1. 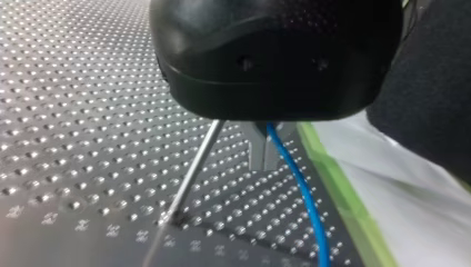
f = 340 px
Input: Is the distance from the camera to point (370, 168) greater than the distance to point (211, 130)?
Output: yes
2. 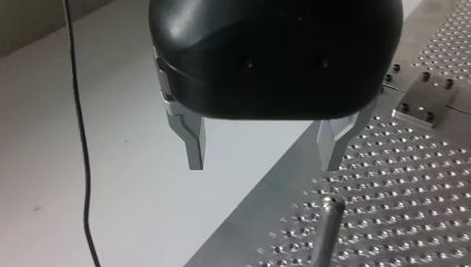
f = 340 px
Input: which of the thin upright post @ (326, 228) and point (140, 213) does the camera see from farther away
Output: point (140, 213)
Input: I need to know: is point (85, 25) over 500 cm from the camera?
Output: no
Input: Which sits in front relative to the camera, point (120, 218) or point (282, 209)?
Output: point (282, 209)
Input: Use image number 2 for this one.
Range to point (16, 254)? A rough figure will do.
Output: roughly 106 cm
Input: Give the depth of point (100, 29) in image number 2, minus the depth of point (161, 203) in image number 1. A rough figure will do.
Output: 180 cm
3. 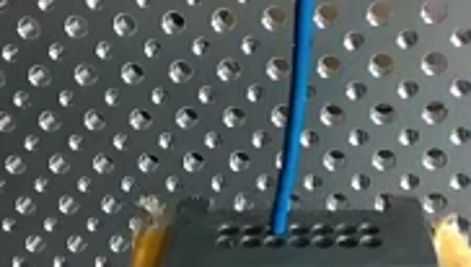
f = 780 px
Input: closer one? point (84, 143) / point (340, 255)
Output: point (340, 255)
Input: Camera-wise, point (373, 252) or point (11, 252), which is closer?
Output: point (373, 252)
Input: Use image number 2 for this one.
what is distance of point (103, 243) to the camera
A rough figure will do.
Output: roughly 108 cm
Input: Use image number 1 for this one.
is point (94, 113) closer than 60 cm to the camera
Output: yes
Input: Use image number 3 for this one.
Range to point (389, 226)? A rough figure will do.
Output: roughly 12 cm
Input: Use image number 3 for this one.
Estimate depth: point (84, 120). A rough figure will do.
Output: roughly 33 cm
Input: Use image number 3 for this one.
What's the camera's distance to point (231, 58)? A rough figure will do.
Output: roughly 31 cm
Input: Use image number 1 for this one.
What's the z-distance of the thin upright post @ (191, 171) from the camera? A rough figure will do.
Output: roughly 24 cm
